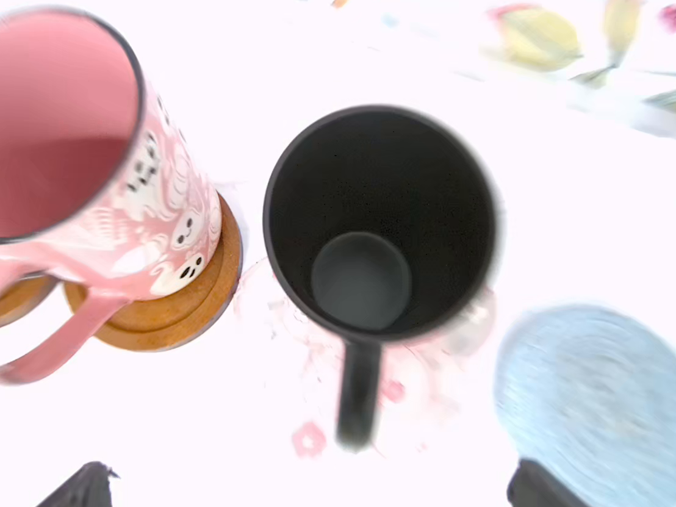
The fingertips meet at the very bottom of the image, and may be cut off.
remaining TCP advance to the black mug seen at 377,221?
16 centimetres
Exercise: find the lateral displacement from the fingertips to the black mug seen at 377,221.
4 centimetres right
